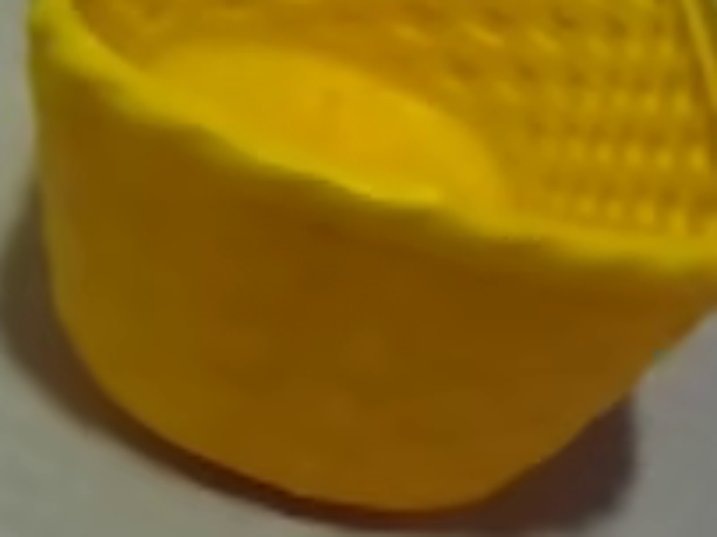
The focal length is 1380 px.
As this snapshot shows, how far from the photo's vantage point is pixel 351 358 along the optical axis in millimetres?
290

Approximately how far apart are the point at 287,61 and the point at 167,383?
0.597 feet

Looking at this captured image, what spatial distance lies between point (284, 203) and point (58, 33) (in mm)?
57

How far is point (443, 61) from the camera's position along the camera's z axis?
1.533 feet

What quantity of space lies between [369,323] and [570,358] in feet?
0.154

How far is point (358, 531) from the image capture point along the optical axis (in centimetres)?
33.6

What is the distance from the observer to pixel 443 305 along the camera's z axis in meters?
0.276

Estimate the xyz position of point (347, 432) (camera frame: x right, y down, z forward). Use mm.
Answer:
(-2, 37, 309)

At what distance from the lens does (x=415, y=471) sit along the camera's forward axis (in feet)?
1.056

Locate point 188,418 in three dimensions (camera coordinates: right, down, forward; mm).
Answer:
(-39, 35, 316)

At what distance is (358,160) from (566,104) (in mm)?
70

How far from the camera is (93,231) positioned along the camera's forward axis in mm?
291

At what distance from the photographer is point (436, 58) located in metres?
0.467

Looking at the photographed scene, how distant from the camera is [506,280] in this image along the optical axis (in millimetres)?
272

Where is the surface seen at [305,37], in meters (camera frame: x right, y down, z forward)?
(-0.017, -0.078, 0.464)

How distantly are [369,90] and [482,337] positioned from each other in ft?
0.657

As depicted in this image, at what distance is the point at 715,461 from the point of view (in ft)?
1.308
